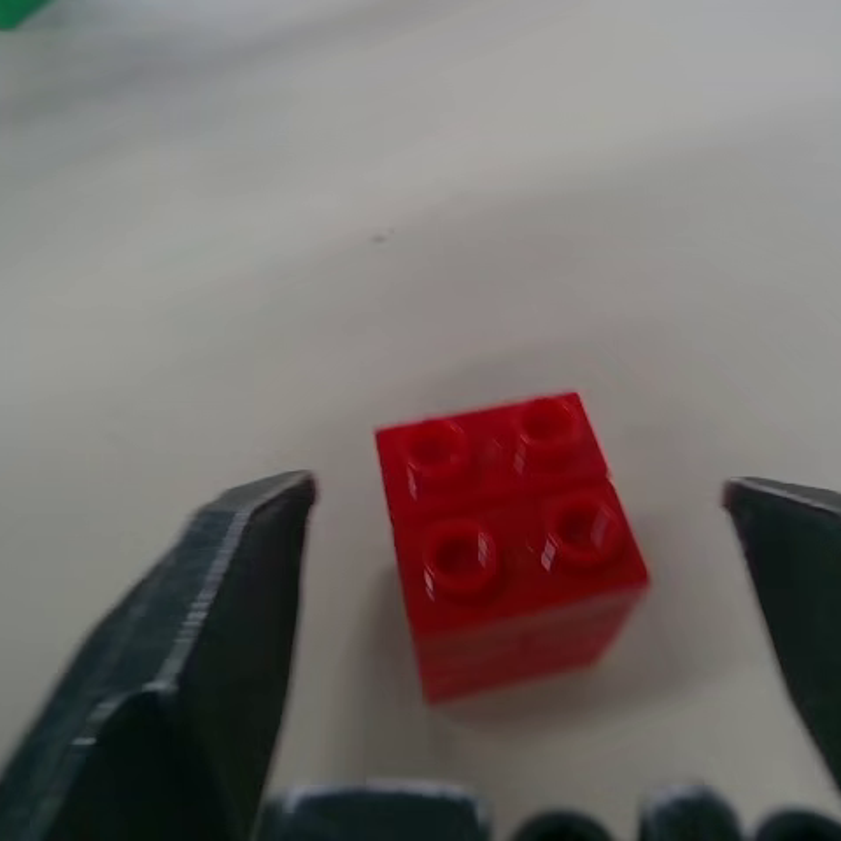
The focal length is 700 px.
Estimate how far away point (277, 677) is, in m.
0.08
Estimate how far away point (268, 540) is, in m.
0.08
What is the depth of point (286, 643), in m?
0.09
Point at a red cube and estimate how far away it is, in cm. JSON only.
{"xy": [508, 537], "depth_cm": 9.7}
